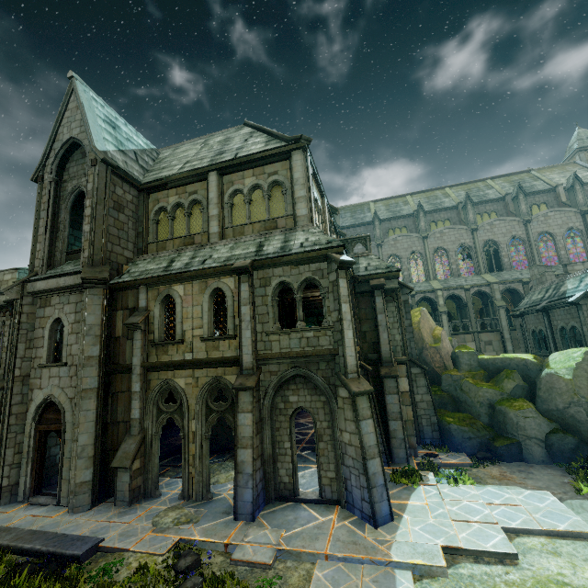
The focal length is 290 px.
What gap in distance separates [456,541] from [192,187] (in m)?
16.4

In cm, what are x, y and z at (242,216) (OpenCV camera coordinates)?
(-538, -805, 3047)

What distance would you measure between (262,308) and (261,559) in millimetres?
7104

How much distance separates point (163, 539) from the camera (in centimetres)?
832

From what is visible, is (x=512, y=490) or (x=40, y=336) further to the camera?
(x=40, y=336)

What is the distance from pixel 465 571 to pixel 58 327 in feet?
53.0

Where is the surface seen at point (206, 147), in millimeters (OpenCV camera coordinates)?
(-5297, -8847, 17750)

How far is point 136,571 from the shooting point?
7.03 meters

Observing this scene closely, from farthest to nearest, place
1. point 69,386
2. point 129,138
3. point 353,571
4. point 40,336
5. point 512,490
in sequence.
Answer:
point 129,138 → point 40,336 → point 69,386 → point 512,490 → point 353,571

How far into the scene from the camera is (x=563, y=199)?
3888 cm

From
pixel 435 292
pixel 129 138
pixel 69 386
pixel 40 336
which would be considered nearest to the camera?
pixel 69 386

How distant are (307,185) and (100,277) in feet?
30.6

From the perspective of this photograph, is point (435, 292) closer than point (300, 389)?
No

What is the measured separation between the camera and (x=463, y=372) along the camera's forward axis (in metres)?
15.8

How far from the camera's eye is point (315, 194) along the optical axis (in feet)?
49.2

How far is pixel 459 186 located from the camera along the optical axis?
157ft

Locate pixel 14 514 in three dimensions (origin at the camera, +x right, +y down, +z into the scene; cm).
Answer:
(-998, 789, 1049)

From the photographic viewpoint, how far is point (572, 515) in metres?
8.10

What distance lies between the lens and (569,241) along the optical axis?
4047 cm

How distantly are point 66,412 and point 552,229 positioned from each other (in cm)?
4956

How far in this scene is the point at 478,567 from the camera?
675cm

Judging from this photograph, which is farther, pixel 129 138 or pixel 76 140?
pixel 129 138

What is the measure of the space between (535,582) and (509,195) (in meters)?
46.9
